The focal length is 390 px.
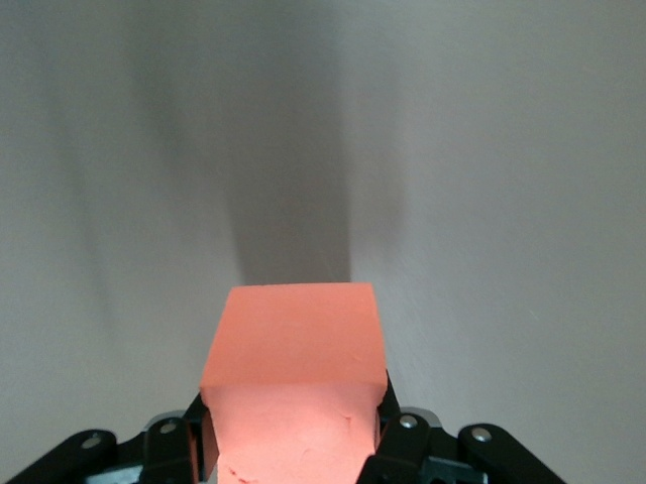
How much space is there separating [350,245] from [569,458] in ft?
0.657

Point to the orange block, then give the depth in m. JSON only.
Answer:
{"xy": [295, 388], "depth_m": 0.123}

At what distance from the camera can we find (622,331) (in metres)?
0.233

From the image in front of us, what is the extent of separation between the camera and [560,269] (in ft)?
0.750

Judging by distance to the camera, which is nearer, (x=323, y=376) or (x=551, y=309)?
(x=323, y=376)

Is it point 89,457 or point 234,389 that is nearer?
point 89,457

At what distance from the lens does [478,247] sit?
0.229 metres

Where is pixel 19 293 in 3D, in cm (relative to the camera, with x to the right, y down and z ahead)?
(-20.0, 3.3, 25.3)

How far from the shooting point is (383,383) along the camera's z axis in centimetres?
12.3

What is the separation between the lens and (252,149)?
227 mm

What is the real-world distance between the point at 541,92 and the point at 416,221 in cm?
9.6

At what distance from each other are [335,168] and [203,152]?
78mm

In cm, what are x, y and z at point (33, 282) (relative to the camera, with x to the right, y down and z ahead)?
(-18.9, 2.5, 25.1)

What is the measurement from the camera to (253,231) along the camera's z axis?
236 mm

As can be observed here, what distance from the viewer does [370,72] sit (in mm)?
215

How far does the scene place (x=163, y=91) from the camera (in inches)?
8.81

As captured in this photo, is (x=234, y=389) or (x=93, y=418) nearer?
(x=234, y=389)

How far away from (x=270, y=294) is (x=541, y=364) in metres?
0.183
